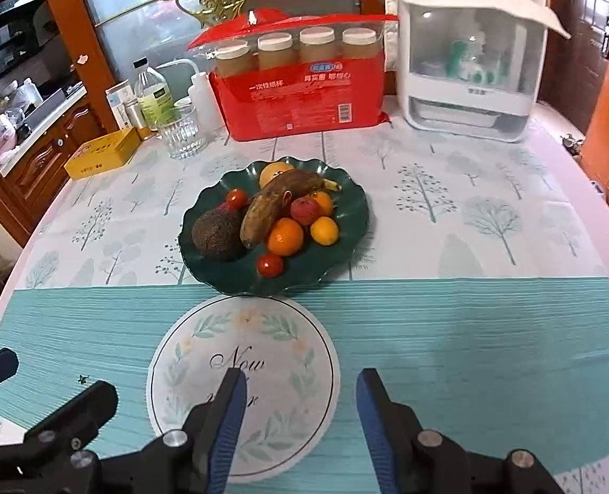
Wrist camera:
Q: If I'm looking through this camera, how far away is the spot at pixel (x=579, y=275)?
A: It's roughly 32.0 centimeters from the lens.
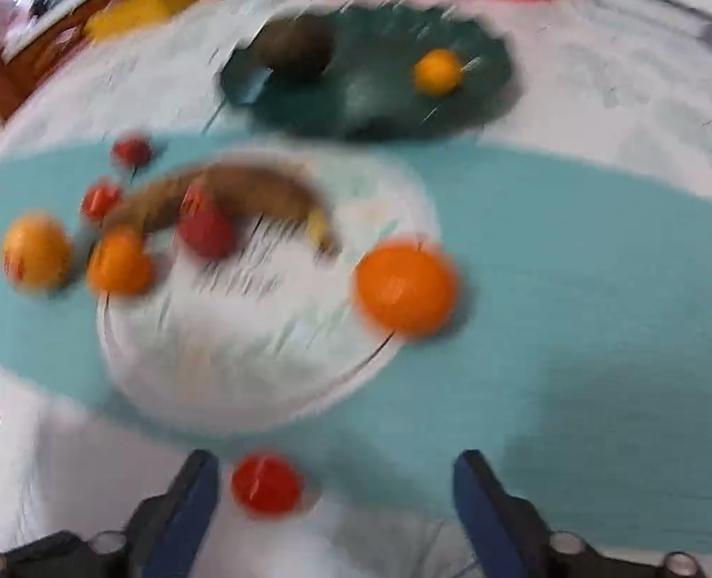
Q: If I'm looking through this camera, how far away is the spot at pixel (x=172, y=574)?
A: It's roughly 7.1 centimeters from the lens.
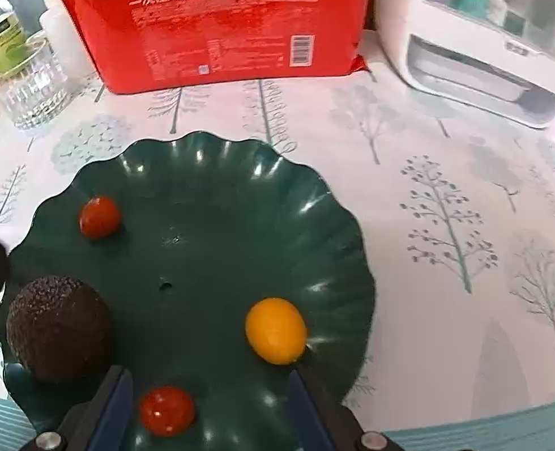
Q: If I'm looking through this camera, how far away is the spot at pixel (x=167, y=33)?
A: It's roughly 28.2 centimeters from the lens.
